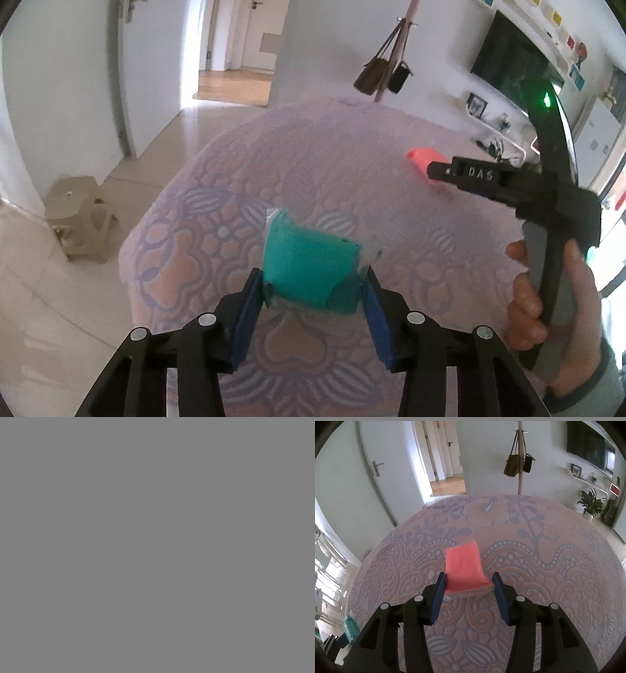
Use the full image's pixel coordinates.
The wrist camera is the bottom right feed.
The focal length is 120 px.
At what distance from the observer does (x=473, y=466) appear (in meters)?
1.26

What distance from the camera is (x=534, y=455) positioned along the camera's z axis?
0.95 metres

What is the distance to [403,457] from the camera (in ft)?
3.43

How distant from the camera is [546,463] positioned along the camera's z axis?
3.212 ft

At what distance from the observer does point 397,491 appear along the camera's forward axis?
3.721 feet

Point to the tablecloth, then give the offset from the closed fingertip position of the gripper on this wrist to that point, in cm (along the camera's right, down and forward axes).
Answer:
(548,556), offset (10.3, -2.3, 0.5)

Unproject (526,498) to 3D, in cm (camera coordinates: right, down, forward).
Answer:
(12.2, -10.5, 22.3)

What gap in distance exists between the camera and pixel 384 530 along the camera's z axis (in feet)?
3.71

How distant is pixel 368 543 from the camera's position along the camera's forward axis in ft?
3.01

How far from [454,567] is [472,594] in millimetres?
33

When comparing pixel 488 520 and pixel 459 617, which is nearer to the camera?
pixel 459 617

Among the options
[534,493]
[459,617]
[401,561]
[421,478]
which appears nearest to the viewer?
[459,617]

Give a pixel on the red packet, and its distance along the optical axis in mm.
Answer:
[464,570], 119 mm

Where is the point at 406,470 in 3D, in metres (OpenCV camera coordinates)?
(-0.855, -1.020, 1.197)

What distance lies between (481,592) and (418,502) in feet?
6.15

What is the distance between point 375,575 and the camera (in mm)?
154

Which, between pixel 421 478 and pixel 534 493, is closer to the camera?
pixel 534 493

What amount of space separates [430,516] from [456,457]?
9.730ft

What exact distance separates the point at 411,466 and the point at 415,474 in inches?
6.14
